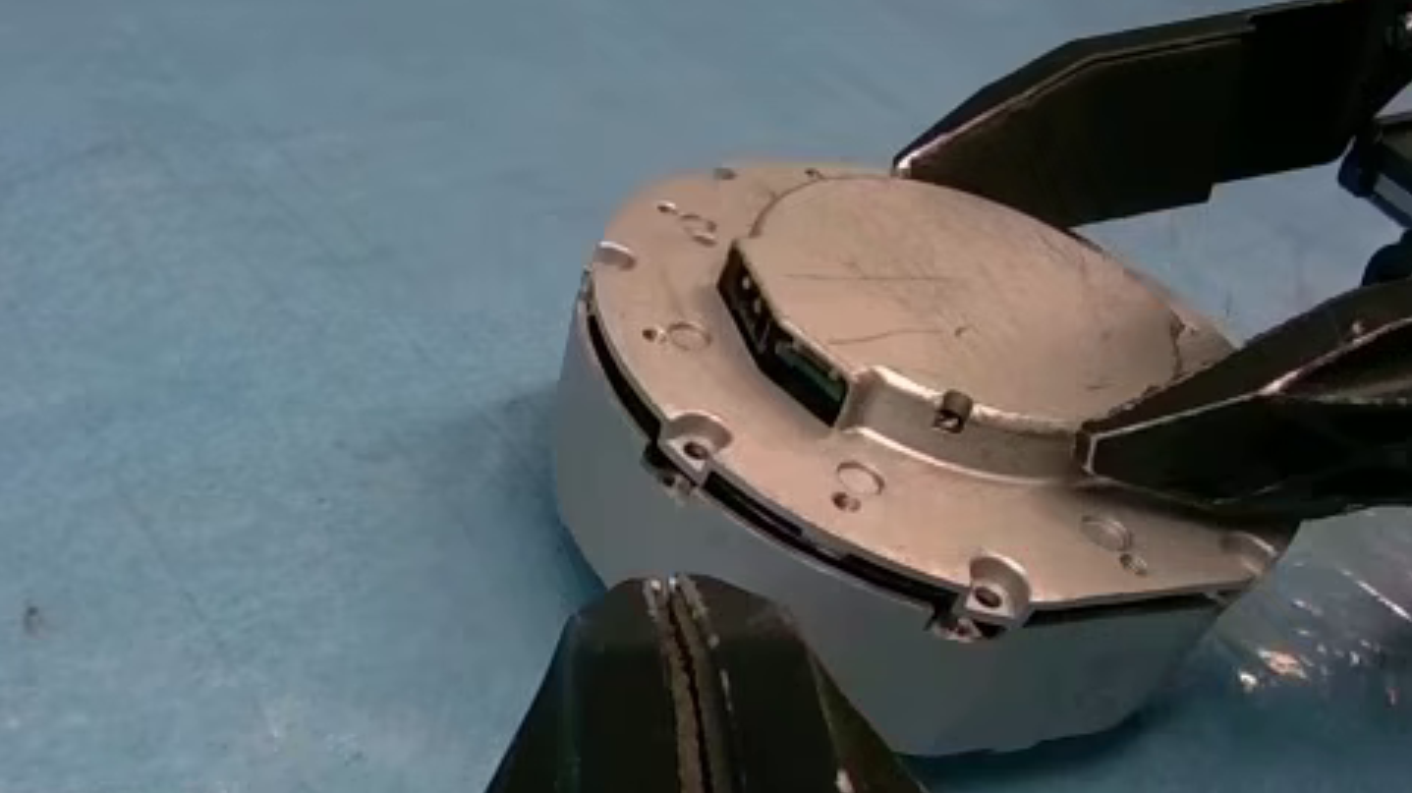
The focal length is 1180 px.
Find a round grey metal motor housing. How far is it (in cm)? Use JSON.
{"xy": [835, 369], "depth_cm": 13.2}
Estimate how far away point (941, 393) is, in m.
0.131
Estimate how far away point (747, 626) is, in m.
0.083
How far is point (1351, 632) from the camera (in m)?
0.180
